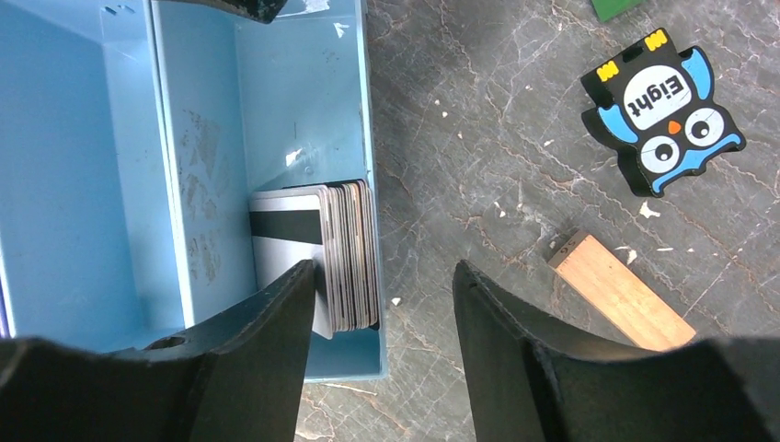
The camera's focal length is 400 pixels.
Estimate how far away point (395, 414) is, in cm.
22.6
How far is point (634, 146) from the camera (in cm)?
18.7
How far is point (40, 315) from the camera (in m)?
0.162
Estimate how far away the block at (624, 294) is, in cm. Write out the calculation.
Real size ≈ 2.4 cm
Edges: (605, 316), (638, 279)
Size in the image = √((638 − 605)² + (316 − 279)²) = 50 px
Distance from the camera = focal length × real size ÷ size in the image = 400 × 2.4 ÷ 50 = 19.2 cm
